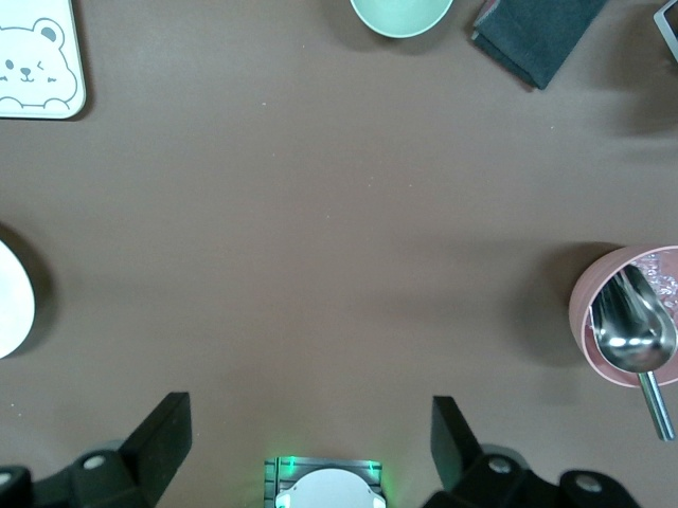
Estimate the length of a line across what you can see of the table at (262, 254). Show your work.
Physical size ≈ 81.1 cm
Edge pixels: (18, 254), (601, 254)
Apparent size = 601 − 18 = 583 px
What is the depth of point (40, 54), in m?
0.486
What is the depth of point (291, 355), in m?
0.612
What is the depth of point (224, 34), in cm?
48.5
